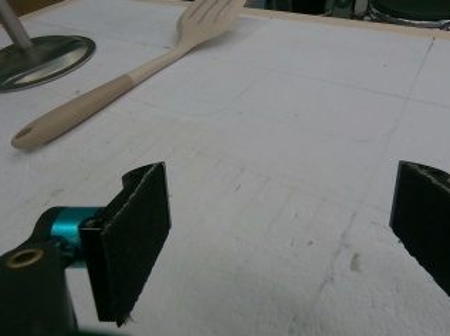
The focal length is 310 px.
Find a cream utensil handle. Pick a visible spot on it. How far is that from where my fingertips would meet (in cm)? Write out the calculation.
Where the fingertips would meet: pixel (272, 186), depth ≈ 11.2 cm
Cream utensil handle: pixel (61, 119), depth ≈ 25.6 cm
Ahead = object depth - fingertip depth = 25.6 - 11.2 = 14.4 cm
Right of the fingertips ≈ -16.4 cm
Down from the fingertips ≈ -4.7 cm
Straight-line distance = √(ahead² + right² + down²) = √(14.4² + (-16.4)² + (-4.7)²) = 22.3 cm
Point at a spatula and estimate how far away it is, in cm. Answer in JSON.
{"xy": [209, 16], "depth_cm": 36.3}
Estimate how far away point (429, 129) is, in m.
0.226
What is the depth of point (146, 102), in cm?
28.8
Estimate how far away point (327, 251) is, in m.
0.165
